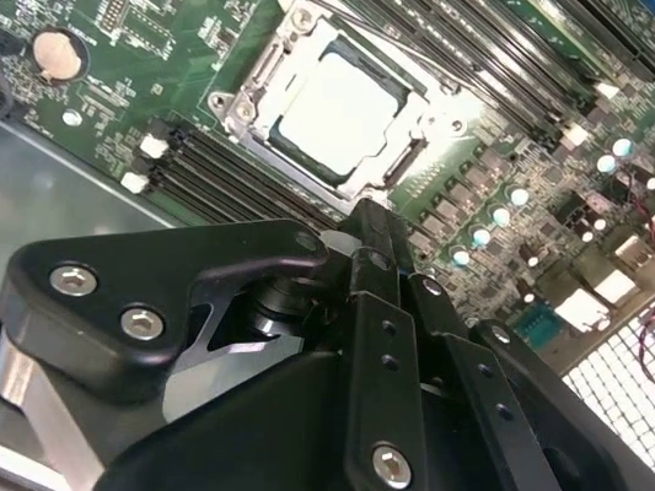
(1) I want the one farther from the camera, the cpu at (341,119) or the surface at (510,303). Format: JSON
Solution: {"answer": "surface at (510,303)"}
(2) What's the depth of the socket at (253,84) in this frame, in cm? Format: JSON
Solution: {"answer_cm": 21.7}
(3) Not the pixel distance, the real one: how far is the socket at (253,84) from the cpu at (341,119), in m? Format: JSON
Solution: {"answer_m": 0.042}
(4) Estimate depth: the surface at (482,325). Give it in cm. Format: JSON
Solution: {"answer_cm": 11.8}
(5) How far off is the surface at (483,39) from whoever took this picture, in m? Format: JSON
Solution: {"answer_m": 0.207}
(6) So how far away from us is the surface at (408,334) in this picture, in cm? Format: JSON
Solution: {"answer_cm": 9.3}
